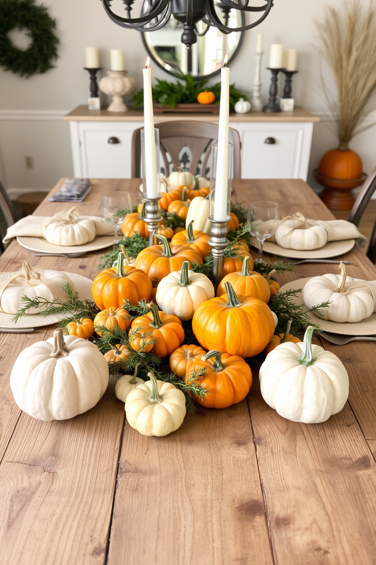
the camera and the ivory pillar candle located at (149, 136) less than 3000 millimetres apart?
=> Yes.
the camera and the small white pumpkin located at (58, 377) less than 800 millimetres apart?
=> No.
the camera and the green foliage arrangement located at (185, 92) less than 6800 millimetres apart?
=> Yes.
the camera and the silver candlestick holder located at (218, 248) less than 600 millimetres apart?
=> No.
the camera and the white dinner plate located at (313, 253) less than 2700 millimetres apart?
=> Yes.
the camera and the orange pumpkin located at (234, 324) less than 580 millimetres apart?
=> No.
